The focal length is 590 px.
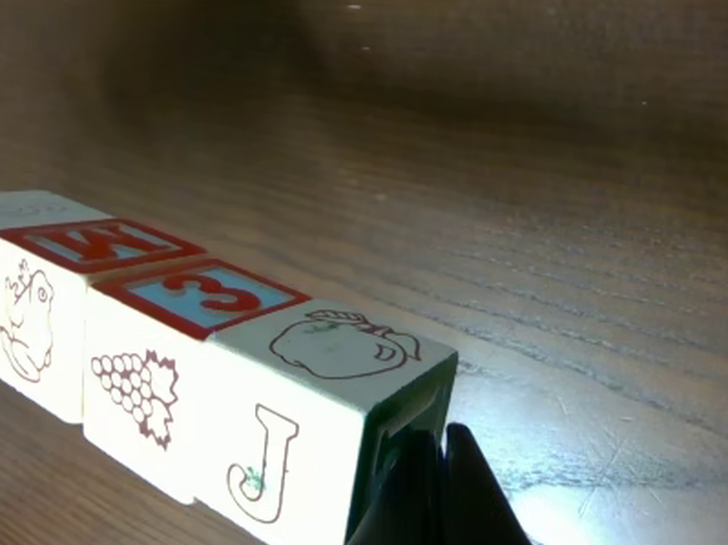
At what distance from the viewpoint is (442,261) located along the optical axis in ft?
0.708

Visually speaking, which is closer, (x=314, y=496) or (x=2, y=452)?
(x=314, y=496)

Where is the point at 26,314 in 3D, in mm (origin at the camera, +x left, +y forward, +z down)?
(63, 118, 8)

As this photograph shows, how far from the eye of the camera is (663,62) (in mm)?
176

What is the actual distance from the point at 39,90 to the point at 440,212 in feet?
0.773

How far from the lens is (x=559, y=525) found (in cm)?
19.9

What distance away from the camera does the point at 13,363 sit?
12.2cm

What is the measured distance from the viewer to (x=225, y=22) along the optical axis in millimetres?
260

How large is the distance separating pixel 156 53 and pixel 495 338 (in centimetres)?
20.3

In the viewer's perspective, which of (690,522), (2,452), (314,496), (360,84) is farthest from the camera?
(2,452)

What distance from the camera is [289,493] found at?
0.086 metres

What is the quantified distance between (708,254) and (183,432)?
15.7cm

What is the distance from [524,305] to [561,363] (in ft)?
0.076

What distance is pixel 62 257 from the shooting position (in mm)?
119

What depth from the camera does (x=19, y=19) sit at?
32.9cm

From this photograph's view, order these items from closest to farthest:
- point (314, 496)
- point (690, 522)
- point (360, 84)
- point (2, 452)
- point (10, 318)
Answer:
point (314, 496) < point (10, 318) < point (690, 522) < point (360, 84) < point (2, 452)

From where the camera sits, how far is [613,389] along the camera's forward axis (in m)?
0.188

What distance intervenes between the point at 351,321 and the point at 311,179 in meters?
0.142

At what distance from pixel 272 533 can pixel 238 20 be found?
226 mm

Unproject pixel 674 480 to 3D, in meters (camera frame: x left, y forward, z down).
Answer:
(-0.099, 0.180, 0.066)

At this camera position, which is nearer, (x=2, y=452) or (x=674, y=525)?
(x=674, y=525)

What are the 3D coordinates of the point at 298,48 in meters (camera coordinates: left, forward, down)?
(0.026, 0.243, -0.092)

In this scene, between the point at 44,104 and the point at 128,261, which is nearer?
the point at 128,261
